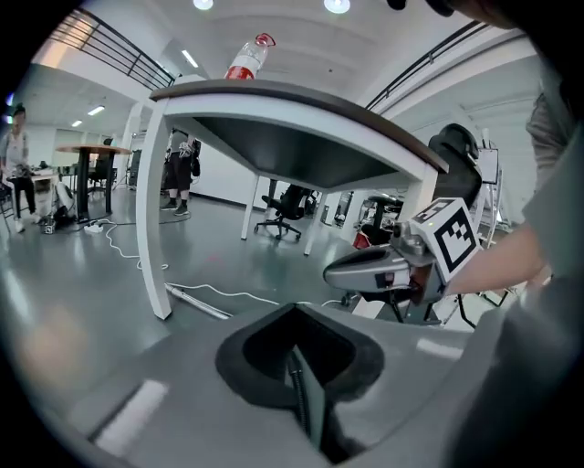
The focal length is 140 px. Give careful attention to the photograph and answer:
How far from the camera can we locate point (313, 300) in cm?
79.4

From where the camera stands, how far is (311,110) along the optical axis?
8.69 inches

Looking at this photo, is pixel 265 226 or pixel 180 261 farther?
pixel 265 226

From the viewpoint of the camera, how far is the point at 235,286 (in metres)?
0.72

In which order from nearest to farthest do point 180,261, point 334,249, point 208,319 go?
point 208,319
point 180,261
point 334,249

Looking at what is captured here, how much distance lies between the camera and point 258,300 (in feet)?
2.22

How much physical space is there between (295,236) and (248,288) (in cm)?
145.4

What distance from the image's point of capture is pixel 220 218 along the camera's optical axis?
200.3cm

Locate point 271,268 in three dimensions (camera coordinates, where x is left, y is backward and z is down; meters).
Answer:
(0.183, -1.042, 0.248)

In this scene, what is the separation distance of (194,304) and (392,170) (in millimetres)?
942

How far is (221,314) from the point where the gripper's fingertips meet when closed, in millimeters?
596

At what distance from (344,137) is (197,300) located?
31.88 inches

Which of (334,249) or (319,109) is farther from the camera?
(334,249)

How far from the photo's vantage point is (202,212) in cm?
201.0

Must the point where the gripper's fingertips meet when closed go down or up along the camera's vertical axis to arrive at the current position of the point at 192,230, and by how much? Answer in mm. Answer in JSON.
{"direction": "up", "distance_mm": 109}

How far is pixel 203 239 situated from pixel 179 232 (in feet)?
0.93

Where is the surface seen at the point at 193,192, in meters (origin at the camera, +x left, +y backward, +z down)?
(2.843, -3.287, -1.229)

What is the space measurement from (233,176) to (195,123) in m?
3.54

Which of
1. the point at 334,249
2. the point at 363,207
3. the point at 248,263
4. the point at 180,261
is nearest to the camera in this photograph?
the point at 180,261

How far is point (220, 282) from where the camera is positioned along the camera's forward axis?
0.70 meters

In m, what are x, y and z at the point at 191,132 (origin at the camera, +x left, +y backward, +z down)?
(0.348, -0.332, -0.348)

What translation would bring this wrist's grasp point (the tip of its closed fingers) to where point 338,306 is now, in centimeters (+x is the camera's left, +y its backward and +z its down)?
(-26.1, -66.9, 38.1)

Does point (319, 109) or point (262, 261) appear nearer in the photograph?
point (319, 109)

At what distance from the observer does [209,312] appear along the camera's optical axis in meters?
0.50

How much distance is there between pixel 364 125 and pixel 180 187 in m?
2.25

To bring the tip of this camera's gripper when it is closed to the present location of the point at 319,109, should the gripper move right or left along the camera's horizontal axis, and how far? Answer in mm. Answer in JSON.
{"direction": "right", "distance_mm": 42}

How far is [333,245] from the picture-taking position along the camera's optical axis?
7.354ft
